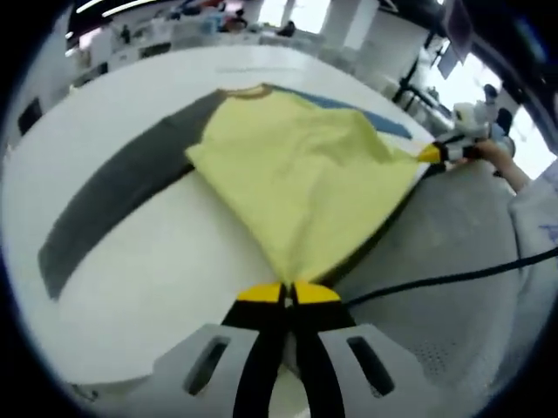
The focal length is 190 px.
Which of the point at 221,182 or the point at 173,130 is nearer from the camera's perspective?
the point at 221,182

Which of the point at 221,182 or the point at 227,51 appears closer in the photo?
the point at 221,182

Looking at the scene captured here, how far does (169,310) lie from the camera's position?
11.5cm

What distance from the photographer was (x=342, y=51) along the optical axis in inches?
99.38

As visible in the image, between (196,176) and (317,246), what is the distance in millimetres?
155

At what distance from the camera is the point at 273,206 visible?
6.90 inches

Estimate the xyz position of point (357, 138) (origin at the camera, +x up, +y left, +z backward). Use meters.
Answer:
(0.114, -0.123, -0.286)

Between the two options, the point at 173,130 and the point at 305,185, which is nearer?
the point at 305,185

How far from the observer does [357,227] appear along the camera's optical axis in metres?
0.192

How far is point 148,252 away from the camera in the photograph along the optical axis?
0.136 metres

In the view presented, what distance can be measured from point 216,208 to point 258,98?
0.889 feet

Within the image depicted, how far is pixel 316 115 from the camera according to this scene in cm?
29.5

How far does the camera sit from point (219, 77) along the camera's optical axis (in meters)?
0.390

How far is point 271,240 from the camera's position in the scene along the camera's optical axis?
0.493 ft

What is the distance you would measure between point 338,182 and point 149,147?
269 mm

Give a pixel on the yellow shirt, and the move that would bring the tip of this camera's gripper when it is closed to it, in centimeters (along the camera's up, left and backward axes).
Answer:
[305,165], offset (9.8, -2.7, -10.2)

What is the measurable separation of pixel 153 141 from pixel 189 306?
23.1 cm

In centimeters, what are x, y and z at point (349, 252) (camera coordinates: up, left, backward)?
(-4.7, -6.2, -17.0)
